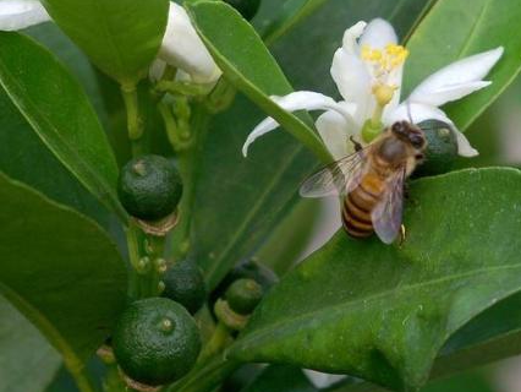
What is the longest measurement of the white flower seen at (382, 90)?
=> At full length, the white flower seen at (382, 90) measures close to 2.5 centimetres.
please estimate depth for the green leaf seen at (422, 279)
=> The z-distance from the camera to the green leaf seen at (422, 279) is 18.7 centimetres.
Distance of the white flower seen at (382, 90) relative to the green leaf seen at (422, 279)?
=> In the real scene, the green leaf seen at (422, 279) and the white flower seen at (382, 90) are separated by 2.4 centimetres, point to point.
How far back from the lens is the small green fruit seen at (155, 341)?
=> The depth of the small green fruit seen at (155, 341) is 19.4 centimetres.
